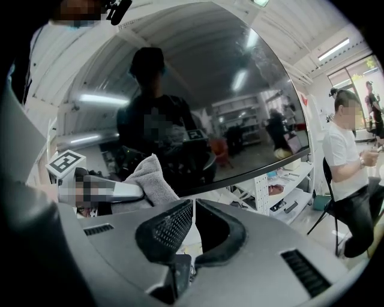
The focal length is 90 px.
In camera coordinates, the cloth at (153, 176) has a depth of 15.7cm.
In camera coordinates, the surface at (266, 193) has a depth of 48.5cm.
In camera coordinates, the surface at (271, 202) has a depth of 49.7cm.
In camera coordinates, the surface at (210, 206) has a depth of 8.2cm.
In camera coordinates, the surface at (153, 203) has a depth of 15.2cm.
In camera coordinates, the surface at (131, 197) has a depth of 12.8cm.
